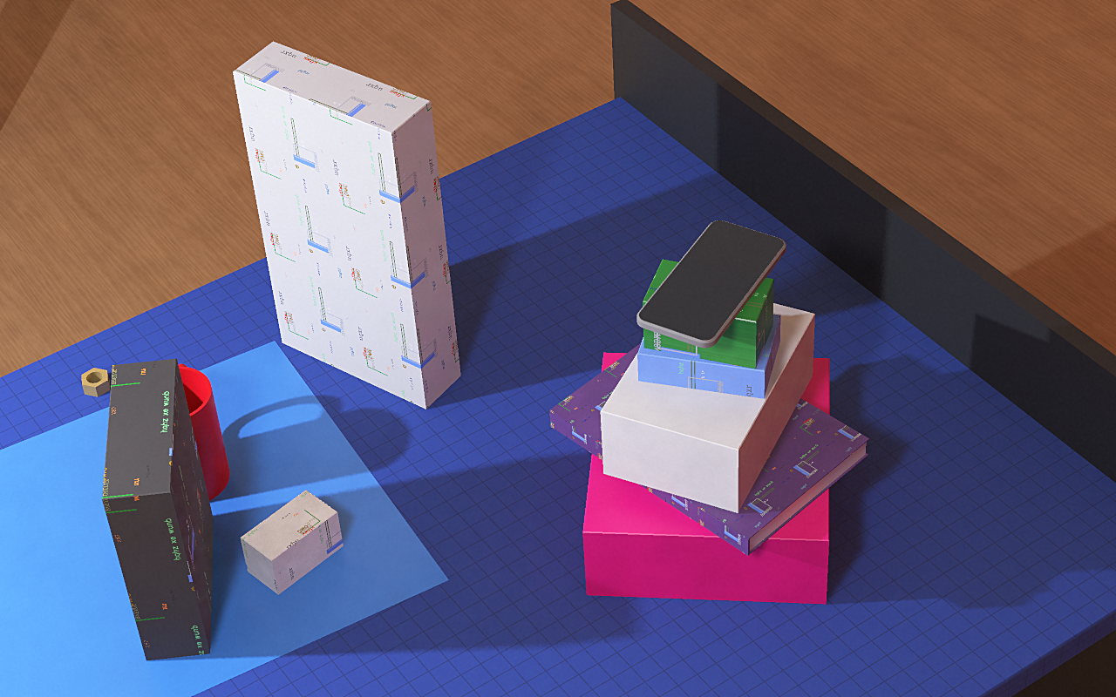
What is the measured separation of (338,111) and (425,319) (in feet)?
0.773

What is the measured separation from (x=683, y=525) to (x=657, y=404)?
0.111m

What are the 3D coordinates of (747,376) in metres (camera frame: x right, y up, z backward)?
(0.160, -0.024, -1.842)

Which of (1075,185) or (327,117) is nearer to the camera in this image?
(327,117)

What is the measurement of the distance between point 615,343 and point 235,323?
0.393 m

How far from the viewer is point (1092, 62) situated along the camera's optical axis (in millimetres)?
3561

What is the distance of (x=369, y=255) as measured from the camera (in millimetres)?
2032

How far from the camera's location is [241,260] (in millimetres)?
3293

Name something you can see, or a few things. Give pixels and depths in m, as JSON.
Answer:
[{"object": "box", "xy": [292, 542], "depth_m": 1.941}]

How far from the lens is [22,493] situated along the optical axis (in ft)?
6.792

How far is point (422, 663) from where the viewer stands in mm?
1891

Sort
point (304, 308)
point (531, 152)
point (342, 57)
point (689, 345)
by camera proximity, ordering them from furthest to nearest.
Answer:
point (342, 57)
point (531, 152)
point (304, 308)
point (689, 345)

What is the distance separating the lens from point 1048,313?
2.009 m

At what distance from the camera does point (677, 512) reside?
189.5 centimetres

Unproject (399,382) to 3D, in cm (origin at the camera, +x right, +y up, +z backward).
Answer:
(-15.4, -3.4, -212.8)

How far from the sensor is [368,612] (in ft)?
6.355

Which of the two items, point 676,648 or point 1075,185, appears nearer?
point 676,648

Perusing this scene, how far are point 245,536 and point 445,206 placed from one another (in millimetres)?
547
